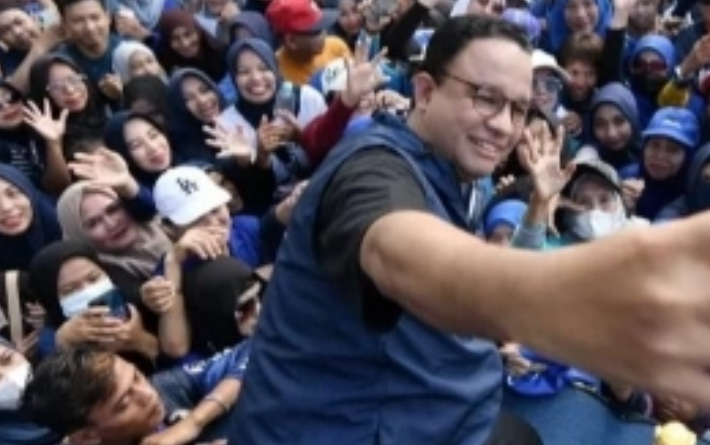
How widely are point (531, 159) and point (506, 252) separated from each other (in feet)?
6.65

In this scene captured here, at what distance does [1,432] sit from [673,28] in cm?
495

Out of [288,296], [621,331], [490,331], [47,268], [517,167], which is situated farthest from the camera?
[517,167]

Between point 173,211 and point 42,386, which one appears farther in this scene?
point 173,211

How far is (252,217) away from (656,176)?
252 cm

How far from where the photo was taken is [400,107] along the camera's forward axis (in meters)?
4.34

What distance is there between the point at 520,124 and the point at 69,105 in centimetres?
417

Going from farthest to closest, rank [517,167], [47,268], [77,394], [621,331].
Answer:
[517,167] → [47,268] → [77,394] → [621,331]

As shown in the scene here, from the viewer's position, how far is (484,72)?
1.58 meters

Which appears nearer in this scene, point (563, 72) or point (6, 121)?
point (563, 72)

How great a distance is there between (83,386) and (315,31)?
3.49 meters

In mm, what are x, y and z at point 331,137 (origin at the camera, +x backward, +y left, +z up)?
(-4222, 102, 535)

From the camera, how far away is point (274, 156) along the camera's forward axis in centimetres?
455

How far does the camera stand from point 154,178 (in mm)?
4421

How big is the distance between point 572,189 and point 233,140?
2303mm

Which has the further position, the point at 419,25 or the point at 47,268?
the point at 419,25

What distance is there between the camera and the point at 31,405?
249 centimetres

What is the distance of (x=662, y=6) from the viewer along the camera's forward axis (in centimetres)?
546

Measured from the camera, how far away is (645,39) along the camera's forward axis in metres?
4.34

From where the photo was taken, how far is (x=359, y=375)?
1.50 m

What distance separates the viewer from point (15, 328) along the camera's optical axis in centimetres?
373

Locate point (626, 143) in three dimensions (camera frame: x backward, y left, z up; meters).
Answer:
(-3.92, -1.73, 0.50)

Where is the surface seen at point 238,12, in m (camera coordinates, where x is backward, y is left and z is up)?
(-6.01, 0.94, 1.84)
